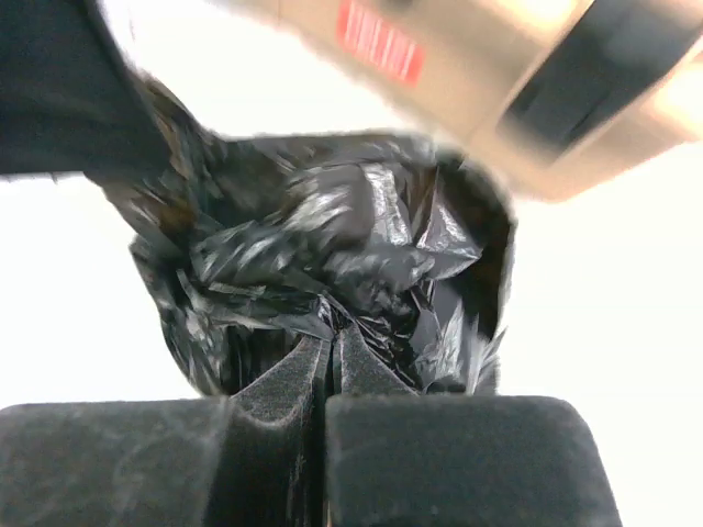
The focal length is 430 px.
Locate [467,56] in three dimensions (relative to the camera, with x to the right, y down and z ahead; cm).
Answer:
(7.9, -14.8, 30.0)

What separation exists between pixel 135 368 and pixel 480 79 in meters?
0.327

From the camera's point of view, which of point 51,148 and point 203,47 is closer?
point 51,148

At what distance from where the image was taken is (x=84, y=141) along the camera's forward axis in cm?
14.8

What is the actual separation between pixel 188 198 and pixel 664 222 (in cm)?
43.4

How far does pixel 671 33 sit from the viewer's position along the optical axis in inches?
7.77

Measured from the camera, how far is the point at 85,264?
1.044ft

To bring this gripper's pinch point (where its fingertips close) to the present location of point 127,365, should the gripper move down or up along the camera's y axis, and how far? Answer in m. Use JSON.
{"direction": "down", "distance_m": 0.051}

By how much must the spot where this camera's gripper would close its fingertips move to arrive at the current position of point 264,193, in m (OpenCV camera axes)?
(-0.032, -0.050, 0.030)

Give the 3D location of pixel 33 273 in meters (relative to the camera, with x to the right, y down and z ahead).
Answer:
(-0.235, 0.005, 0.311)

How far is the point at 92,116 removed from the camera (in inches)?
5.73

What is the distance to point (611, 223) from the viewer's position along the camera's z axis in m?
0.399

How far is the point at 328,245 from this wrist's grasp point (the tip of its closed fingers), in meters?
0.032

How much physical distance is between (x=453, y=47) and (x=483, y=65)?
0.025 metres

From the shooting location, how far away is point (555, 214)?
15.41 inches

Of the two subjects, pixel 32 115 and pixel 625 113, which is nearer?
pixel 32 115

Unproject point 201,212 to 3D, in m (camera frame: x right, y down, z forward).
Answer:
(-0.063, -0.022, 0.177)

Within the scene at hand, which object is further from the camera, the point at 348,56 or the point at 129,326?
the point at 348,56

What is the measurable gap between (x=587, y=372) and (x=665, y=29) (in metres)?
0.265

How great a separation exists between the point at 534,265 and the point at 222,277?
29.6 cm

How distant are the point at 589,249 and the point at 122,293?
394 mm

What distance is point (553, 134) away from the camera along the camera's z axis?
28.4 centimetres

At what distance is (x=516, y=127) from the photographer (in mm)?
333

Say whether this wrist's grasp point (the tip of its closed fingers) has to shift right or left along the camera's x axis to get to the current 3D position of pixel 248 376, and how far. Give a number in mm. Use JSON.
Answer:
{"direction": "left", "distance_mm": 36}

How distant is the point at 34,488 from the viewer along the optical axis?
0.030 m

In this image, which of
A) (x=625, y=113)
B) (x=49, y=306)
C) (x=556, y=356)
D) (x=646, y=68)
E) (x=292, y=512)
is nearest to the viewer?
(x=292, y=512)

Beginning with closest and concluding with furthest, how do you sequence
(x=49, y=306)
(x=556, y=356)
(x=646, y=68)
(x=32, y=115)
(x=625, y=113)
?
(x=32, y=115) < (x=646, y=68) < (x=625, y=113) < (x=49, y=306) < (x=556, y=356)
